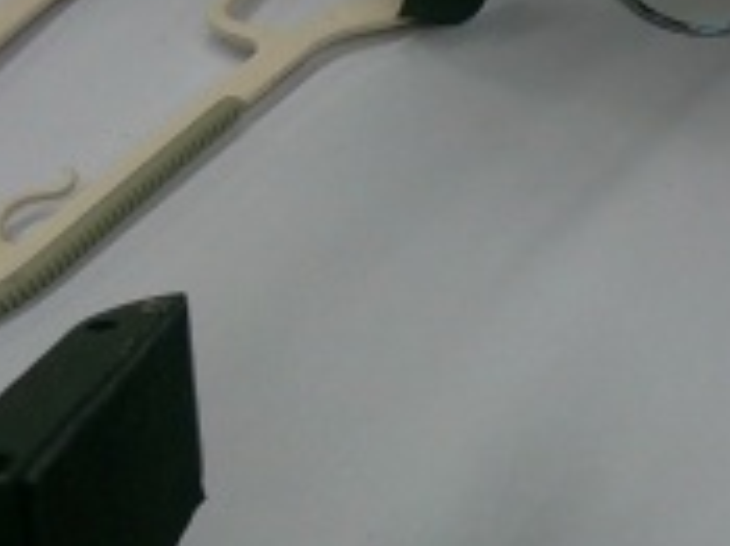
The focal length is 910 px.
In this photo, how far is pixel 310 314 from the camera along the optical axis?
20.4 centimetres

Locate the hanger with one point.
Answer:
(131, 185)

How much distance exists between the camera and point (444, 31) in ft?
0.89

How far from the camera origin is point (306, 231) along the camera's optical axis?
0.720 feet

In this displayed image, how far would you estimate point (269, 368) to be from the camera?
0.640 feet

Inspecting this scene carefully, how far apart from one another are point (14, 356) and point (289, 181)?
0.248 ft

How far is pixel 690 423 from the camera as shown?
0.608 feet

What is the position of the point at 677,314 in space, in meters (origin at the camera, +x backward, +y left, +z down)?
(-0.203, -0.072, 0.010)

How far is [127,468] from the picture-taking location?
0.08 meters

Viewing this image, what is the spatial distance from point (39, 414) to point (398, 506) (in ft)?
0.36

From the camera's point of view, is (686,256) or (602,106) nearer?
(686,256)

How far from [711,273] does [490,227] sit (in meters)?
0.05

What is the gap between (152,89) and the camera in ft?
0.83

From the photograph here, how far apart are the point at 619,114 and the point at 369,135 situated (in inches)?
2.75

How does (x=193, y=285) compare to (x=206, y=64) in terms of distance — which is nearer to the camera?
(x=193, y=285)

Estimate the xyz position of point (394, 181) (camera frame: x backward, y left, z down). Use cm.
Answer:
(-23.1, -0.8, -2.3)

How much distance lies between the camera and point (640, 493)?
0.17m

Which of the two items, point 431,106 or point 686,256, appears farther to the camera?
point 431,106
